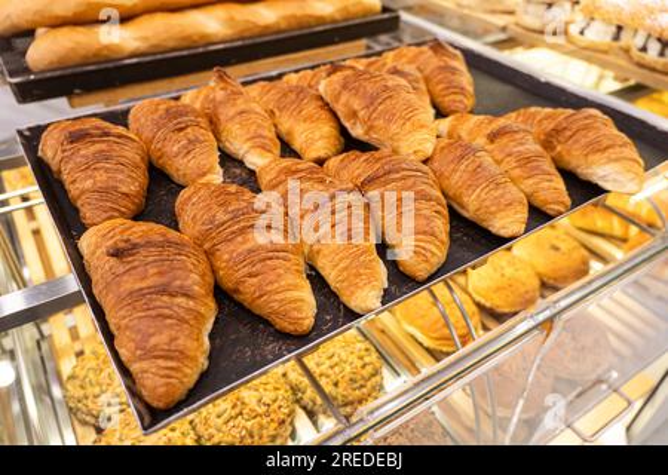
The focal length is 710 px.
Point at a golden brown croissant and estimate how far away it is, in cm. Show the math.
Location: (153, 303)
Opposite edges: (125, 220), (184, 395)
Span in pixels = sqrt((184 - 125)**2 + (395 - 220)**2) = 185 px
Actual span ~ 12.7 cm
Distance from the camera = focal length * actual span / span in pixels = 710 * 12.7 / 185 = 48.7 cm
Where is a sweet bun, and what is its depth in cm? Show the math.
Location: (434, 321)
Opposite edges: (392, 313), (480, 322)
Span in pixels = sqrt((480 - 392)**2 + (322 - 313)**2) = 88 px
Actual span ~ 9.2 cm
Distance from the camera = focal length * actual span / span in pixels = 710 * 9.2 / 88 = 74.2 cm
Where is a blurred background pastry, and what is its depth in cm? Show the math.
Location: (250, 414)
Opposite edges: (195, 432), (293, 400)
Span in pixels = sqrt((293 - 195)**2 + (432 - 400)**2) = 103 px
Actual span ~ 9.3 cm
Distance from the camera = focal length * actual span / span in pixels = 710 * 9.3 / 103 = 64.1 cm
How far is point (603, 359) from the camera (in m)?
0.816
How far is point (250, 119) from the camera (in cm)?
64.1
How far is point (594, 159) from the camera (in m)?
0.632
